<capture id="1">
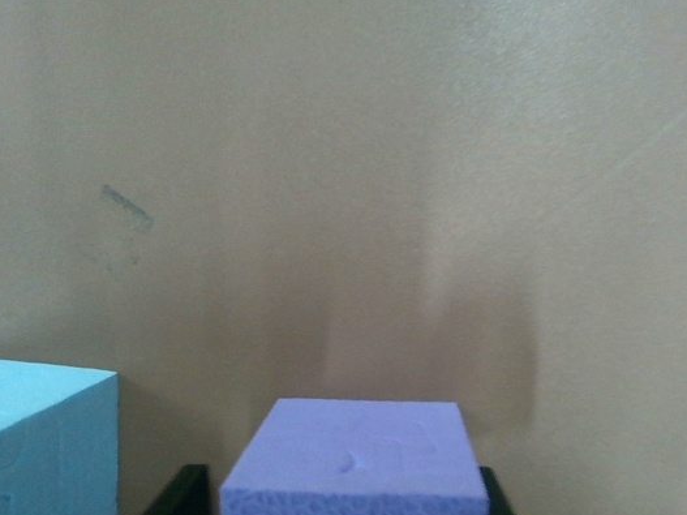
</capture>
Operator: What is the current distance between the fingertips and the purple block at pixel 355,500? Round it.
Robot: Distance is 5 cm.
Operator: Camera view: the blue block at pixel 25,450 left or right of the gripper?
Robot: That's left.
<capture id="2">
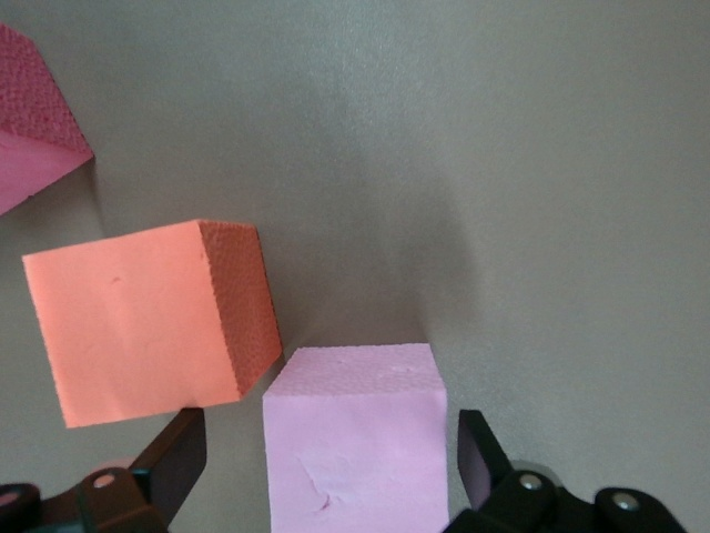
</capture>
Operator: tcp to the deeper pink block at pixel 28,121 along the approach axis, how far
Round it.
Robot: Approx. 1 cm.
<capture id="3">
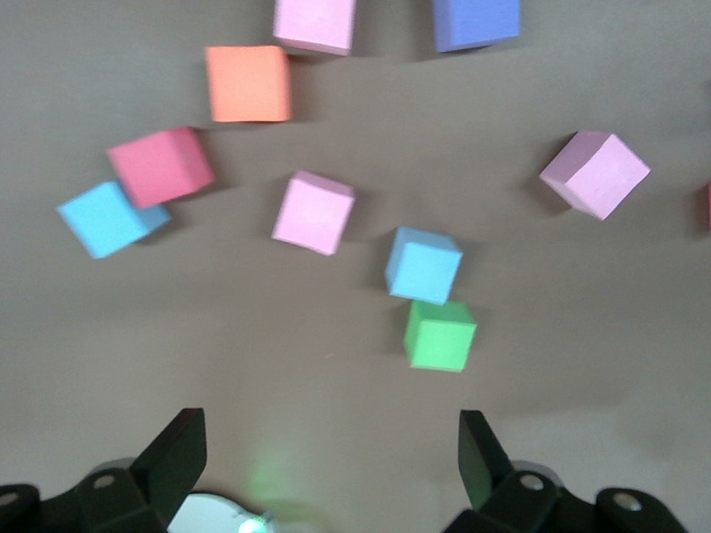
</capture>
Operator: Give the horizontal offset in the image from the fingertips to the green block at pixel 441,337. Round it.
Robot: Approximately 10 cm to the right.
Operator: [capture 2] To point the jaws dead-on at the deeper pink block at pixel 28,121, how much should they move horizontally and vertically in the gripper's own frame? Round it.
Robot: Move 12 cm to the left and 12 cm up.
